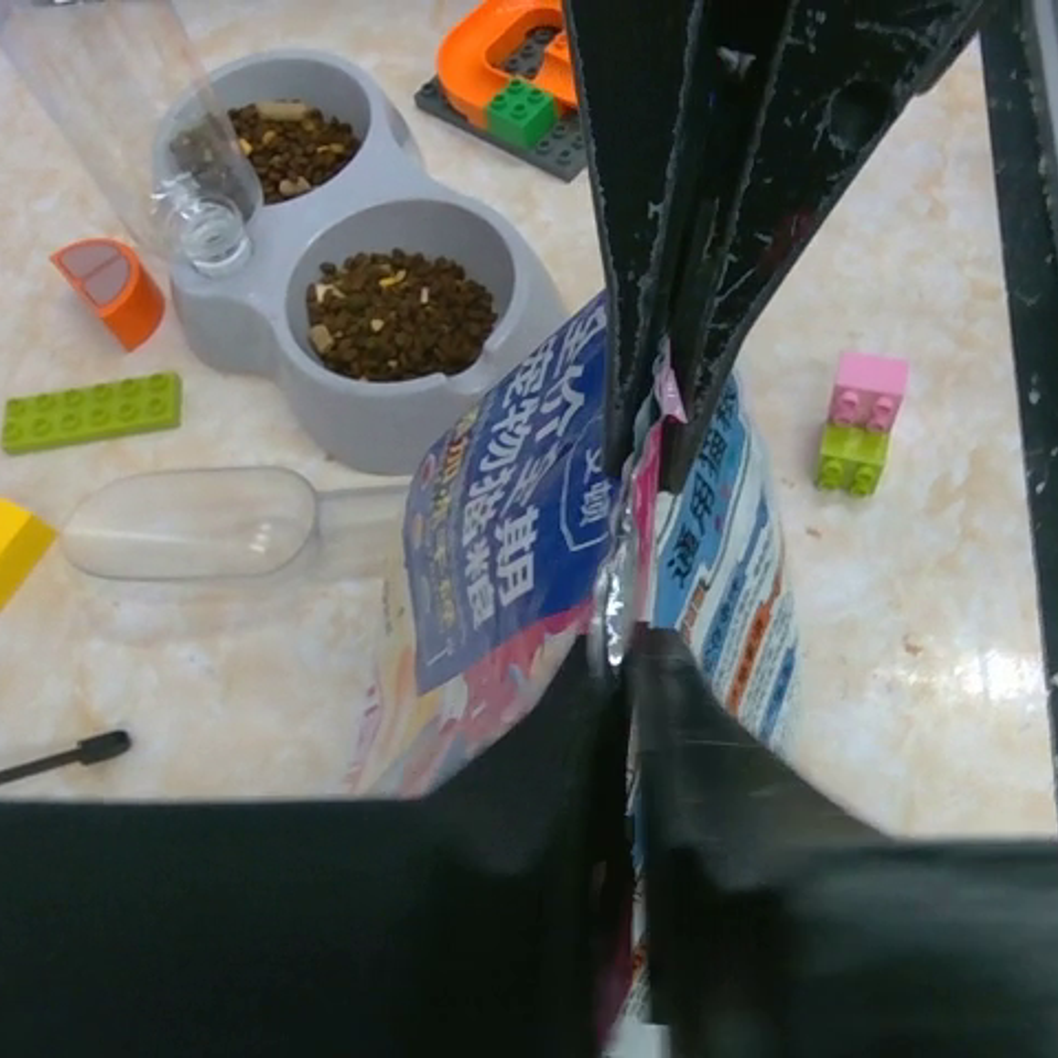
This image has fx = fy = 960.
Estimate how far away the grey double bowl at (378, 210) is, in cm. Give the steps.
Physical size ~ 16.2 cm
Opposite edges: (217, 367), (420, 164)
Size in the image = sqrt((420 - 217)**2 + (367 - 164)**2) = 287 px
Depth = focal length * physical size / size in the image = 960 * 16.2 / 287 = 54.2 cm
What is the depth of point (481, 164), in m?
0.602
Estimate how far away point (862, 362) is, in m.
0.447
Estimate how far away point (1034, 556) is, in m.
0.477
